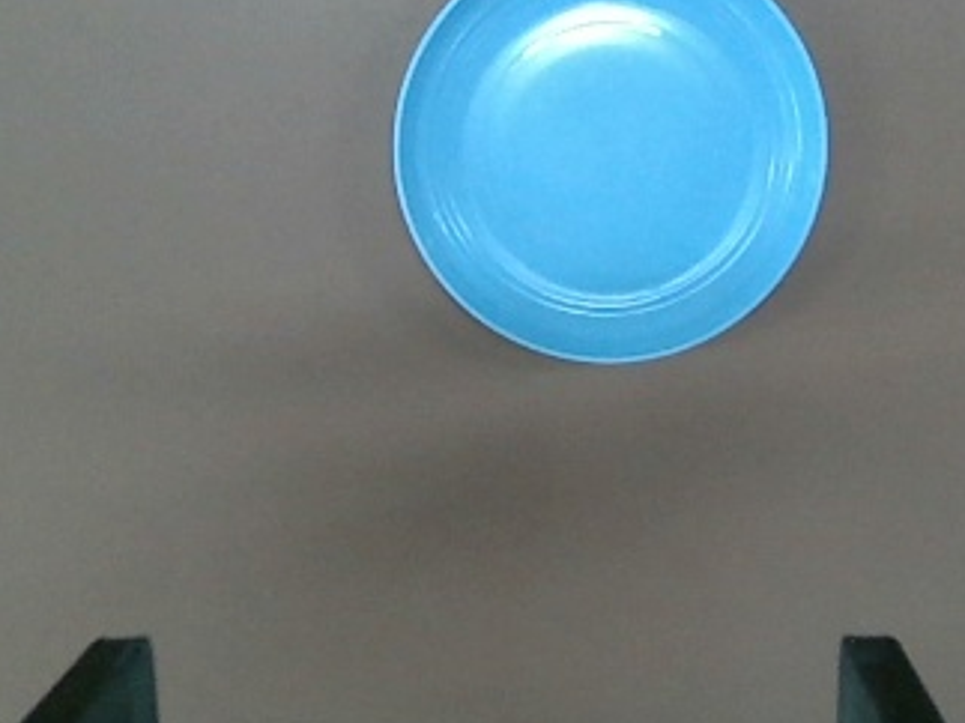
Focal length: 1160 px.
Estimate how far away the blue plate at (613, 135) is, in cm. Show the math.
Real size ≈ 19.5 cm
Edges: (395, 144), (826, 144)
Size in pixels = 826 - 395 = 431 px
Distance = focal length × real size / size in pixels = 1160 × 19.5 / 431 = 52.5 cm
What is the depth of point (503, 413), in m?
0.57
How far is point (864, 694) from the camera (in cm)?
13.5
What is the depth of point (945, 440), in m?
0.58
